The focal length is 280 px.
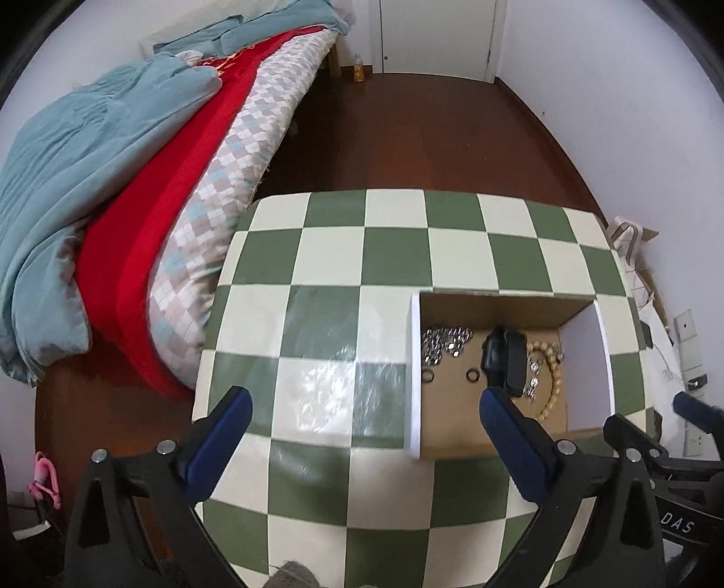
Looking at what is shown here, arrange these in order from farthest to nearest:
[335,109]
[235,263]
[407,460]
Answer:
1. [335,109]
2. [235,263]
3. [407,460]

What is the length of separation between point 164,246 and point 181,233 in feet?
0.101

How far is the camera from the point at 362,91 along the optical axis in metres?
1.356

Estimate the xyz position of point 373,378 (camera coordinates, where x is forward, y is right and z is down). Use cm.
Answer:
(24.7, 0.8, 6.5)

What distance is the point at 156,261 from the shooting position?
0.917ft

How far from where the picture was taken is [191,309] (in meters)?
0.291

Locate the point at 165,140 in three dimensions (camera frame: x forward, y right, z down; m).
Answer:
(0.381, -0.408, -0.341)

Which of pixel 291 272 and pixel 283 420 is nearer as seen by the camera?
pixel 283 420

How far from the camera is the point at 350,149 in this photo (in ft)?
3.505

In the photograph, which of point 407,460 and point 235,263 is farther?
point 235,263

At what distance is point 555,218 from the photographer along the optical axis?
31.5 centimetres

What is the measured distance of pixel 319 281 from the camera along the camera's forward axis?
0.291 m

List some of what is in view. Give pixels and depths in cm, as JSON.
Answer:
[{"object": "green-and-cream checkered table", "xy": [394, 253], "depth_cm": 30.0}]

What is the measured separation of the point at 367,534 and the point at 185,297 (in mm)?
326

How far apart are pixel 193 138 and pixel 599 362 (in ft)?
2.276

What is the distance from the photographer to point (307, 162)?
41.02 inches

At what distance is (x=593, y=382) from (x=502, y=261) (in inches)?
6.71

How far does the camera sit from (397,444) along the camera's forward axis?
0.725 feet
